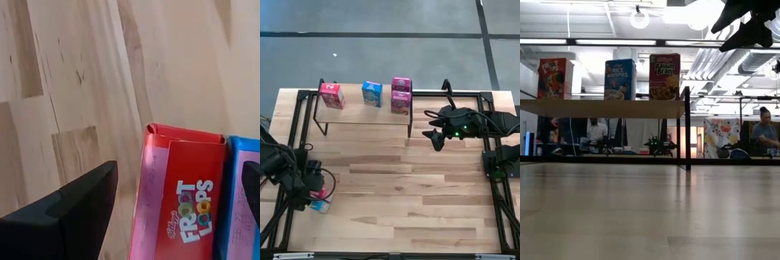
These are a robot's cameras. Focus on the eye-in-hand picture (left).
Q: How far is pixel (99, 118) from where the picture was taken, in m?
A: about 0.239 m
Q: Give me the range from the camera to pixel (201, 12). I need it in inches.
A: about 9.3 in
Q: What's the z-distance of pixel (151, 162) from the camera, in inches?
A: about 4.3 in
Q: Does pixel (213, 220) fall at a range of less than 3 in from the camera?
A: no
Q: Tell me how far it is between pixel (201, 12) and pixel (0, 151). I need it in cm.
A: about 24.6 cm
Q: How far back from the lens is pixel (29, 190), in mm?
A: about 240 mm
